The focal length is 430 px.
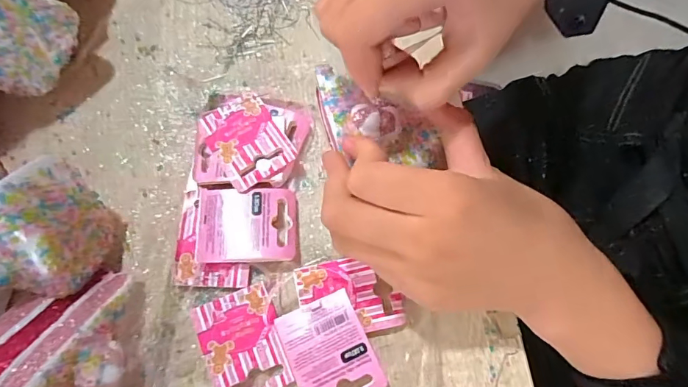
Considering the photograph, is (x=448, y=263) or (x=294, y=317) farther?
(x=294, y=317)

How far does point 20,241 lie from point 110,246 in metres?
0.054

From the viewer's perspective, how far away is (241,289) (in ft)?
0.833

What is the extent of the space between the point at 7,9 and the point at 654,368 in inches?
15.48

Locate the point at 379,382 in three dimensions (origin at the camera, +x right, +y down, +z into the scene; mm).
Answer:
(19, 101, 229)

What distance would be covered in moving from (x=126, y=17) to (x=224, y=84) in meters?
0.095

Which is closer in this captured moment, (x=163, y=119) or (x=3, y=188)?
(x=3, y=188)

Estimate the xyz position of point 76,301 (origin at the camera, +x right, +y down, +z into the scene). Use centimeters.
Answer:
(-14.3, 5.7, 23.0)

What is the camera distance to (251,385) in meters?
0.234

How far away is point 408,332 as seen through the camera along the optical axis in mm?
251

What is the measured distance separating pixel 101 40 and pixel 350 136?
0.217 m

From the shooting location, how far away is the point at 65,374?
0.663 feet

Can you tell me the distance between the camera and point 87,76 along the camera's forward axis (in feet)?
0.999

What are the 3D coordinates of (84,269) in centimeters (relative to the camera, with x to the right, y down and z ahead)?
(-14.3, 4.2, 23.7)

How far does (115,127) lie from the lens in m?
0.293

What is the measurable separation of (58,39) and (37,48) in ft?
0.044

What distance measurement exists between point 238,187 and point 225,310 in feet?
0.240

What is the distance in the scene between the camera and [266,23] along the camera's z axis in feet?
1.052

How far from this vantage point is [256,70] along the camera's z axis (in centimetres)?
30.6

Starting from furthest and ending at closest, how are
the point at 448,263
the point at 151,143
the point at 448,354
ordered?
1. the point at 151,143
2. the point at 448,354
3. the point at 448,263

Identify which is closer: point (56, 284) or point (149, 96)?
point (56, 284)

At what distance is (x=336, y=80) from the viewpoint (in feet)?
0.809

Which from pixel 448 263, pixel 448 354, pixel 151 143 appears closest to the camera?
pixel 448 263
